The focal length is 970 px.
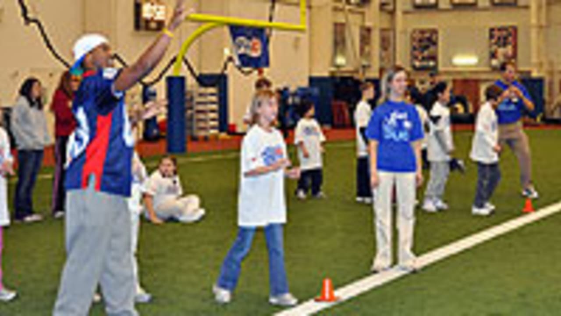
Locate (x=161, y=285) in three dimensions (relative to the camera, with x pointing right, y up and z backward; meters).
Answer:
(-1.01, -1.07, -8.24)

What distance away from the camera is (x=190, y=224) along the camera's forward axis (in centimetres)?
1196

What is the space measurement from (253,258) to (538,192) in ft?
23.6

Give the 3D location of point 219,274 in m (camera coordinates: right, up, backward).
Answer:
(-0.52, -0.99, -8.28)

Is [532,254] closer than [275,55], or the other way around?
[532,254]

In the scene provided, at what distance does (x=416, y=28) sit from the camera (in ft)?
143

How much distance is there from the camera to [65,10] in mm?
24734

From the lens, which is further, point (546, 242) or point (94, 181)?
point (546, 242)

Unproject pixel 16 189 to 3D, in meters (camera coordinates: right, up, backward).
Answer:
(-3.31, -0.39, -12.23)

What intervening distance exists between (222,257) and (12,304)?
8.57ft

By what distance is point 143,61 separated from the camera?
5.17m

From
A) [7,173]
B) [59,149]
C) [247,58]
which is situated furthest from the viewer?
[247,58]

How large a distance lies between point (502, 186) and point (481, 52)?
2788 cm

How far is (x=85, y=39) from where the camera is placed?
575 centimetres

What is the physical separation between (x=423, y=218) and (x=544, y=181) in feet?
17.5

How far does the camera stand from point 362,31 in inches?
1583

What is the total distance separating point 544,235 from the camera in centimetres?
1095

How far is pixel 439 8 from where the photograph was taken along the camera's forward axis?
43.3 meters

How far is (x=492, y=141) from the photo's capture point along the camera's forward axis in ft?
41.6

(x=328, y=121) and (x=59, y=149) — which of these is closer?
(x=59, y=149)

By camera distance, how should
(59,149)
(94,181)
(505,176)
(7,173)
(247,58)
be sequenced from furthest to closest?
(247,58), (505,176), (59,149), (7,173), (94,181)

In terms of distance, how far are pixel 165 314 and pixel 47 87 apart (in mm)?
17862

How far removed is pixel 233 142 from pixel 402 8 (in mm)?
18682
